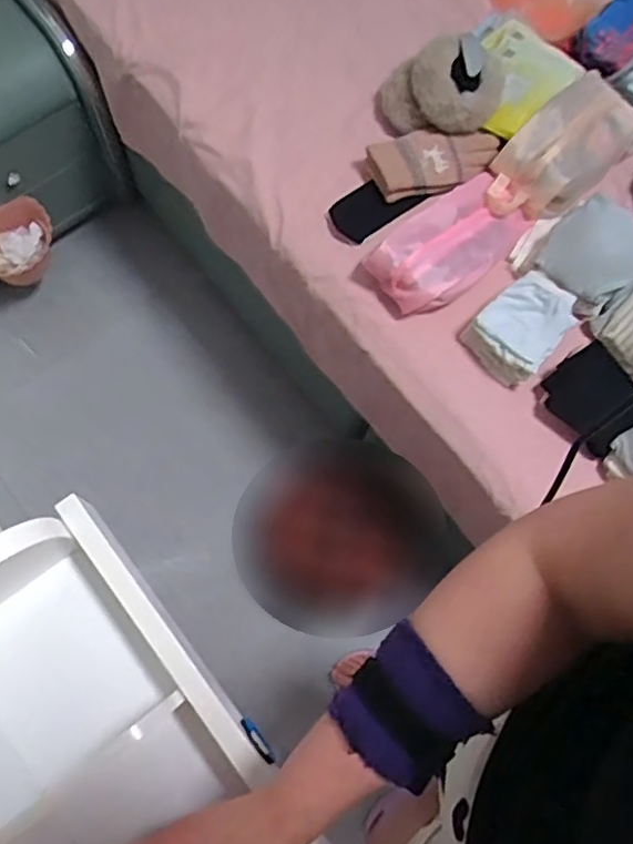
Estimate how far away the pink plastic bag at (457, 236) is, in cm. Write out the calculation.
Edges: (396, 311), (519, 208)
Physical size ≈ 22.5 cm
Size in the image = sqrt((519 - 396)^2 + (311 - 208)^2) = 160 px
Focal length ≈ 660 px
Distance = focal length * physical size / size in the image = 660 * 22.5 / 160 = 92.8 cm
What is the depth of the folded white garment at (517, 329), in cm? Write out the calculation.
Edges: (482, 368), (562, 289)
Physical size ≈ 15.4 cm
Size in the image = sqrt((562 - 482)^2 + (368 - 289)^2) = 112 px
Distance = focal length * physical size / size in the image = 660 * 15.4 / 112 = 90.8 cm
